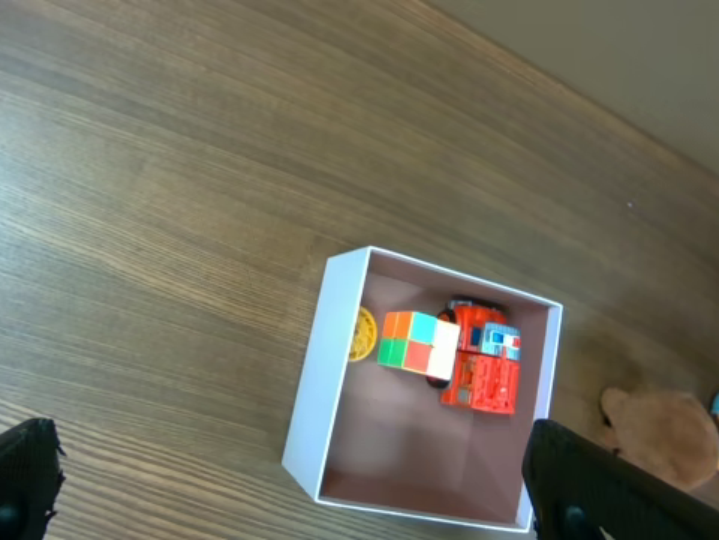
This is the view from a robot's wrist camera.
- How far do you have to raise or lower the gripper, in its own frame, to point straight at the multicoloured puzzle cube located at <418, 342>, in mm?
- Down by 166 mm.
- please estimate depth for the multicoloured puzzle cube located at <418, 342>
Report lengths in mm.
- 418 mm.
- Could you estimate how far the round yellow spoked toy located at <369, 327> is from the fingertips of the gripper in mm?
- 368 mm.
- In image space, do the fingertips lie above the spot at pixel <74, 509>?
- Yes.
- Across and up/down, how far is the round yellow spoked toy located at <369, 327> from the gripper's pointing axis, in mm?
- Right by 70 mm and down by 175 mm.
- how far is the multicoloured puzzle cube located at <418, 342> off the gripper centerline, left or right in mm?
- Right by 107 mm.
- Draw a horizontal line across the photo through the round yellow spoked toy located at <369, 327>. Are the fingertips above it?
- No.
